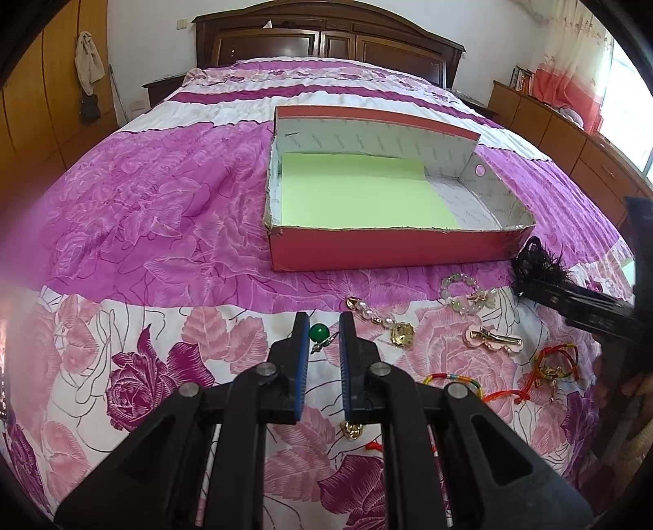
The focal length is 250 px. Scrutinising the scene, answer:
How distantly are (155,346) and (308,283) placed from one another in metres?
0.12

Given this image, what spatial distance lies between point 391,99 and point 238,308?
2.690 ft

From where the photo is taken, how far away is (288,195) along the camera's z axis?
26.4cm

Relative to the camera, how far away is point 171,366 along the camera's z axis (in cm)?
12.9

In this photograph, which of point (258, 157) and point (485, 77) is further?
point (485, 77)

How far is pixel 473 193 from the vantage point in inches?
11.93

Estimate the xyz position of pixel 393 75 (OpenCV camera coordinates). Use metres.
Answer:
(0.409, -1.065, 1.112)

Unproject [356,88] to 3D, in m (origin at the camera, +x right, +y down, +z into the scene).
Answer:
(0.124, -0.633, 0.758)

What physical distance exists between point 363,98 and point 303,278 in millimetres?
683

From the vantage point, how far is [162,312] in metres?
0.15

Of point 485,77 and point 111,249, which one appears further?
point 485,77

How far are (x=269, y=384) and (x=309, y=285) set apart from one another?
0.12 metres

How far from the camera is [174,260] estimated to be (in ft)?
0.61

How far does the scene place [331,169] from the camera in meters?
0.29

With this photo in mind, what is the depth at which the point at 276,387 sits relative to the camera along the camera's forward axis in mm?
73

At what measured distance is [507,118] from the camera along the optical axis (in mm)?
1436
